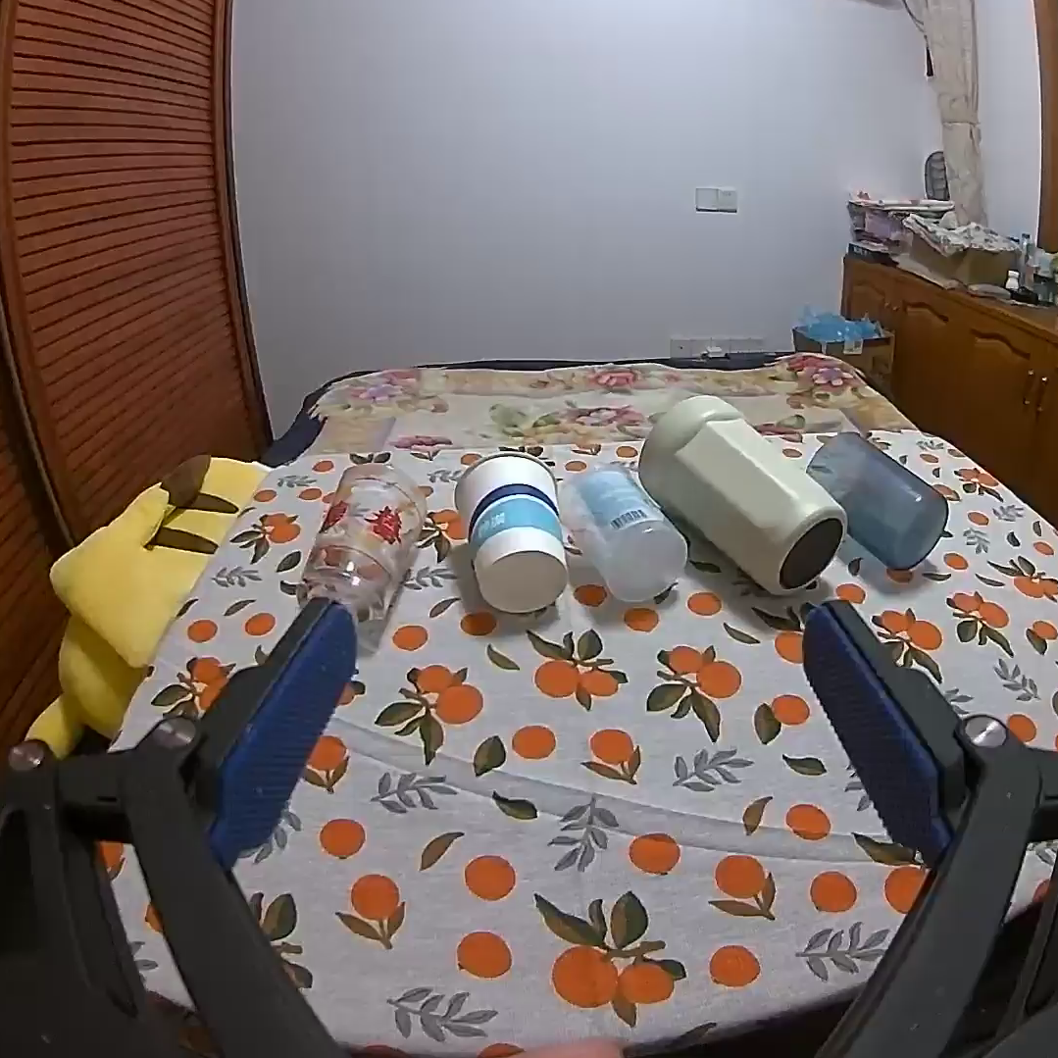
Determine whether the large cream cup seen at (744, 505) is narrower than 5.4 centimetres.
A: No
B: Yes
A
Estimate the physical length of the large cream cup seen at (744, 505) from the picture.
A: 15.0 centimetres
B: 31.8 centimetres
A
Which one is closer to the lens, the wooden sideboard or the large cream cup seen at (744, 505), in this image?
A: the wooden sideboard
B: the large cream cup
B
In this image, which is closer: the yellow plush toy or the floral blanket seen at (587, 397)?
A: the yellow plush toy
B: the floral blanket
A
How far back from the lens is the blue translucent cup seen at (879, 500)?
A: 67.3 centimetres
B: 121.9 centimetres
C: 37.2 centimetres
C
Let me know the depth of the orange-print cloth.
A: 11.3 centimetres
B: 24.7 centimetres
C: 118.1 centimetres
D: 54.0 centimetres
B
